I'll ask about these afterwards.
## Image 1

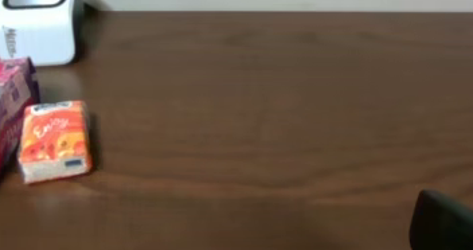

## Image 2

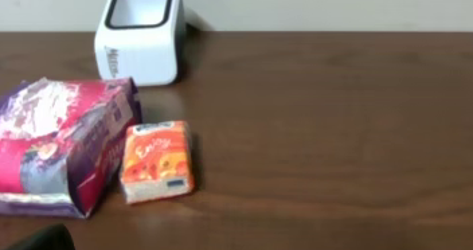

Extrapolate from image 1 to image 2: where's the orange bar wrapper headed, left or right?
right
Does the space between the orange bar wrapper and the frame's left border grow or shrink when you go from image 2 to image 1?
shrink
